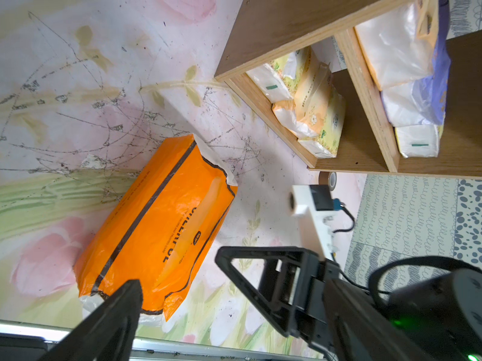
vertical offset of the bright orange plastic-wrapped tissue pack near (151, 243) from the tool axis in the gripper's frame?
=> 3.7 cm down
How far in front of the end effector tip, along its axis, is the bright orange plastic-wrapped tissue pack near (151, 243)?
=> 6.6 cm
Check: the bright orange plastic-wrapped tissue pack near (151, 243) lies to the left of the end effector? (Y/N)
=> Y
